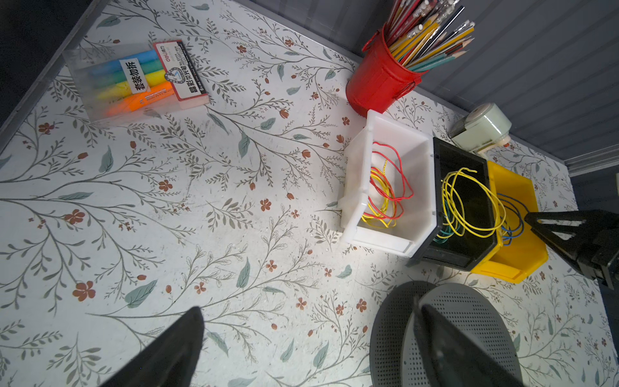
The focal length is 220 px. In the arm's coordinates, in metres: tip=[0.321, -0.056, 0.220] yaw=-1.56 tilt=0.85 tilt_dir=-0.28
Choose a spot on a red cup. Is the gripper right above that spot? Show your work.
Red cup: at (383, 81)
Going straight down, the gripper lands at: (256, 291)
Error right in the image ≈ 0.167 m
Error up in the image ≈ 0.290 m
Image right, in the arm's axes = (cos(yaw), sin(yaw)) = (cos(-1.56), sin(-1.56)) = (0.011, -1.000)
Image up, in the arm's axes = (-sin(yaw), cos(yaw)) = (1.000, 0.011)
Move = error right × image right + error up × image up = 0.167 × (0.011, -1.000) + 0.290 × (1.000, 0.011) = (0.292, -0.164) m
Goal = tip + move = (0.321, -0.056) + (0.292, -0.164) = (0.613, -0.220) m
Length of the move = √(0.292² + (-0.164)²) = 0.335 m
Lined up (within 0.02 m)? 0.335 ≥ 0.02, so no
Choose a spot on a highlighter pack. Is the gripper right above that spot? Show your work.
Highlighter pack: at (132, 79)
Going straight down, the gripper lands at: (256, 291)
Error right in the image ≈ -0.179 m
Error up in the image ≈ 0.241 m
Image right, in the arm's axes = (cos(yaw), sin(yaw)) = (cos(-1.56), sin(-1.56)) = (0.011, -1.000)
Image up, in the arm's axes = (-sin(yaw), cos(yaw)) = (1.000, 0.011)
Move = error right × image right + error up × image up = -0.179 × (0.011, -1.000) + 0.241 × (1.000, 0.011) = (0.239, 0.182) m
Goal = tip + move = (0.321, -0.056) + (0.239, 0.182) = (0.560, 0.126) m
Length of the move = √(0.239² + 0.182²) = 0.300 m
Lined up (within 0.02 m)? 0.300 ≥ 0.02, so no
